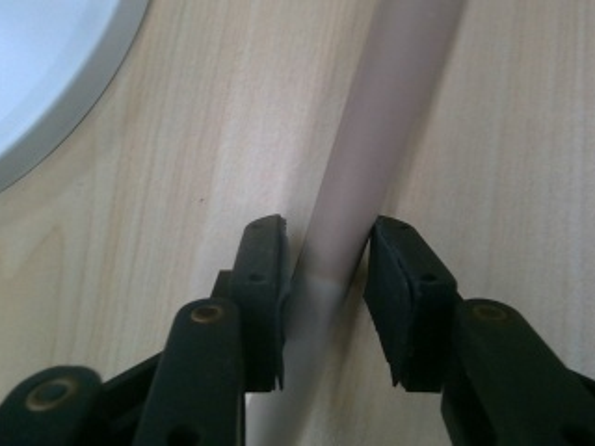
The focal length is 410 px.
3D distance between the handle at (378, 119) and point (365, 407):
3.0 inches.
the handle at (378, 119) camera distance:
3.6 inches.
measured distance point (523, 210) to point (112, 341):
5.0 inches.
